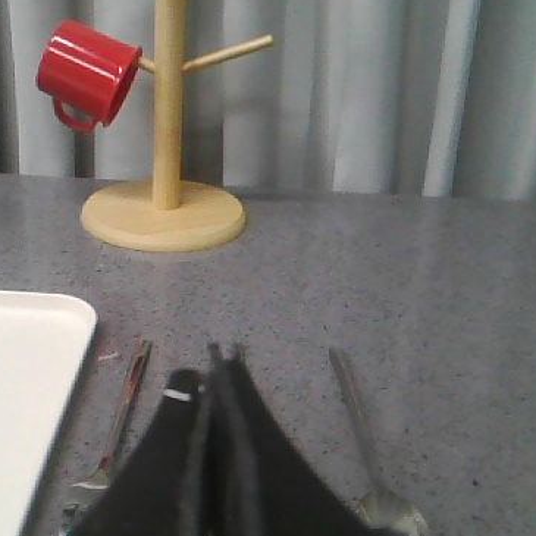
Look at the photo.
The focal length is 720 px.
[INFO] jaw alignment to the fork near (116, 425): 49 mm left, 169 mm down.
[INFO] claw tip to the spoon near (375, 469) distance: 281 mm.
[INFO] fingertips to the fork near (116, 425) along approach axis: 231 mm.
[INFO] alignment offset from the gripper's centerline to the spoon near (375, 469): 85 mm right, 174 mm down.
